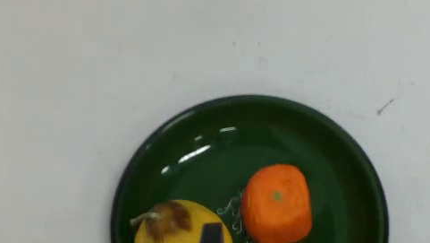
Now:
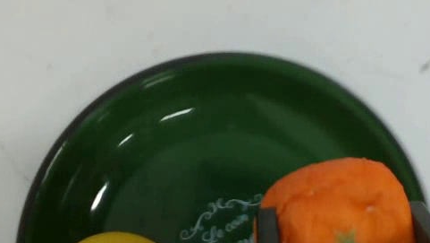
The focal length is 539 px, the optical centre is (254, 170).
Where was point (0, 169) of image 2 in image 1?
[98, 165]
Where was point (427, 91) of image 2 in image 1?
[381, 125]
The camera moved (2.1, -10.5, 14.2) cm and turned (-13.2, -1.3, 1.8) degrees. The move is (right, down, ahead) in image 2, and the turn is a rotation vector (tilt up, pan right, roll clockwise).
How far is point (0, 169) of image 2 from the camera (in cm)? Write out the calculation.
In image 1: (98, 165)
Lens distortion: small
With the camera's turn undone = (98, 165) rotated by (13.2, 1.3, -1.8) degrees = (105, 44)
Parallax in y = 44 − 169 = -125 px
Pixels from centre = 44 − 170 = -126 px
Depth = (focal length × move down − pixels from centre × move ahead) ÷ parallax = (539 × (-10.5) − (-126) × 14.2) ÷ (-125) = (-5659.5 − (-1789.2)) ÷ (-125) = -3870.3 ÷ (-125) = 31.0 cm
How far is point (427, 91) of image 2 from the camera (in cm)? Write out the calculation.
In image 1: (381, 125)
Lens distortion: small
With the camera's turn undone = (381, 125) rotated by (13.2, 1.3, -1.8) degrees = (397, -10)
Parallax in y = -10 − 91 = -101 px
Pixels from centre = -10 − 170 = -180 px
Depth = (focal length × move down − pixels from centre × move ahead) ÷ parallax = (539 × (-10.5) − (-180) × 14.2) ÷ (-101) = (-5659.5 − (-2556)) ÷ (-101) = -3103.5 ÷ (-101) = 30.7 cm
